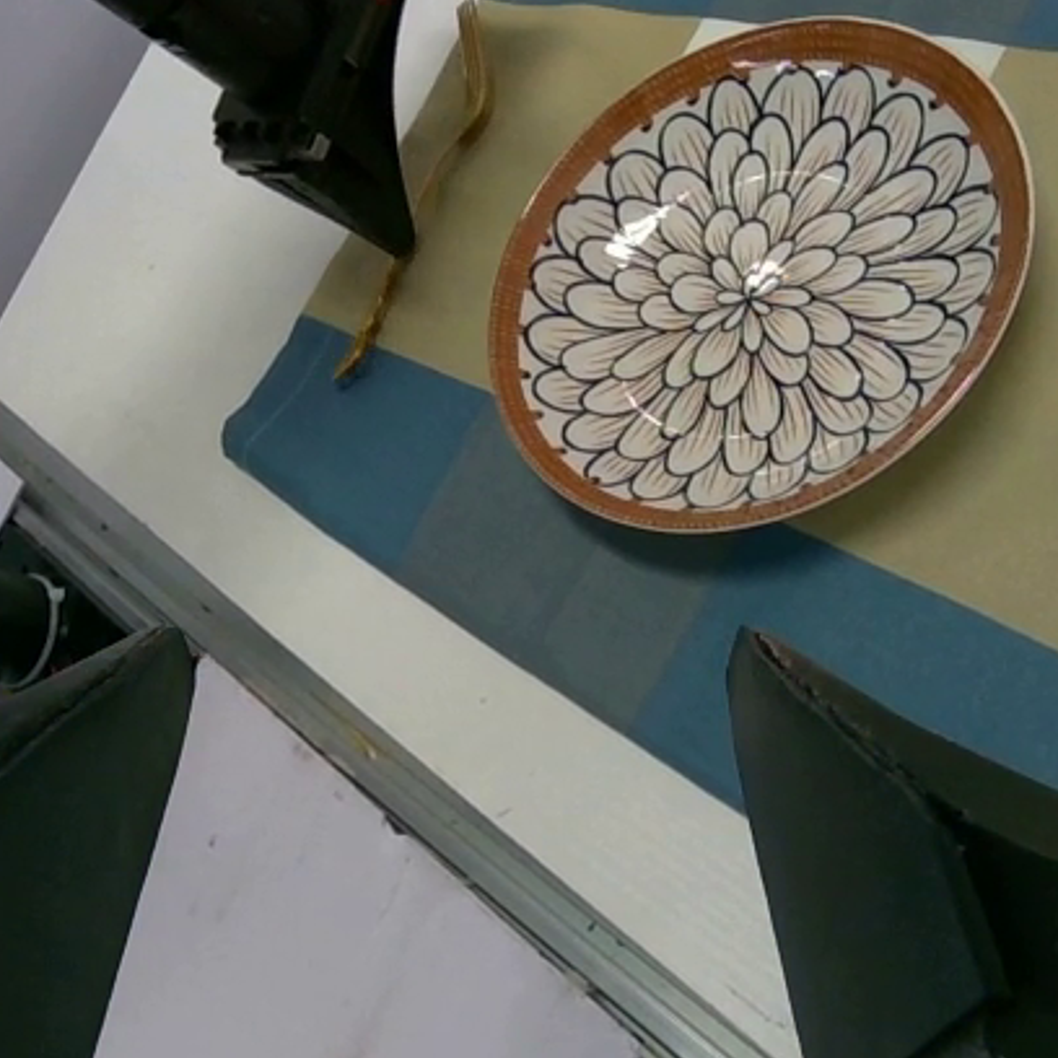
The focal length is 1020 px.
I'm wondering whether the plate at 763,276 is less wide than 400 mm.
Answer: Yes.
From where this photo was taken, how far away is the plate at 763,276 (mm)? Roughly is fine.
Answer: 392
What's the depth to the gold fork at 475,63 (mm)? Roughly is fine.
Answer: 527
